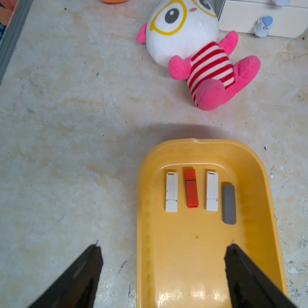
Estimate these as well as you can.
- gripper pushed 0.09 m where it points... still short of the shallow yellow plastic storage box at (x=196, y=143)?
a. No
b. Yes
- b.
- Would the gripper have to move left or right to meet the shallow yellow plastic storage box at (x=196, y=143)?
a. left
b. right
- b.
